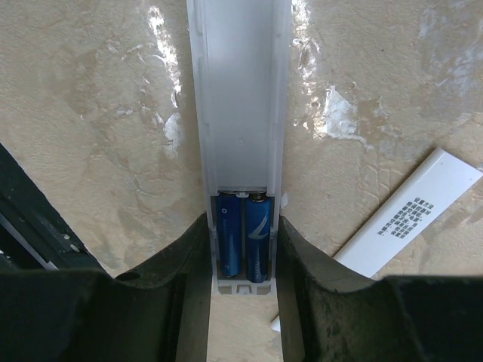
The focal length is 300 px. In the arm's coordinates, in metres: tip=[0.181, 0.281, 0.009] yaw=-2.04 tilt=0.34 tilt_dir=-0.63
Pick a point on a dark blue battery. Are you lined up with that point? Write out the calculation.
Dark blue battery: at (257, 207)
Where the gripper would land: (244, 221)
Offset right in the image: about 0.004 m
Offset up in the image: about 0.023 m
Image right, in the arm's axes = (cos(yaw), sin(yaw)) = (cos(-2.04), sin(-2.04)) = (-0.452, -0.892)
Image up, in the arm's axes = (-sin(yaw), cos(yaw)) = (0.892, -0.452)
Move = offset right * image right + offset up * image up = 0.004 * (-0.452, -0.892) + 0.023 * (0.892, -0.452) = (0.019, -0.014) m
New position = tip + move = (0.181, 0.281) + (0.019, -0.014) = (0.200, 0.267) m
Length of the move = sqrt(0.019^2 + (-0.014)^2) = 0.024 m
Lined up (within 0.02 m)? 0.024 >= 0.02, so no
